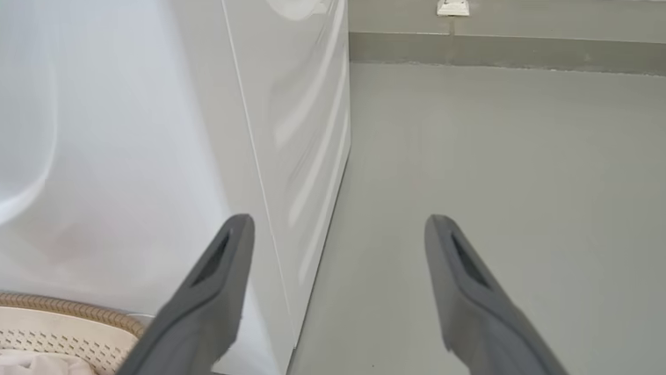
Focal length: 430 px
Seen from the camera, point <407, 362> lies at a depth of 19.8 inches.
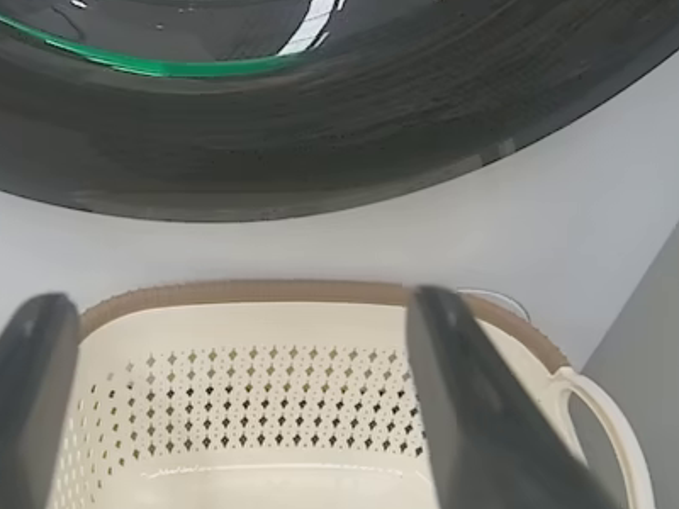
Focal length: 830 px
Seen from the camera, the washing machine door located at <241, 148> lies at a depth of 14.6 inches.
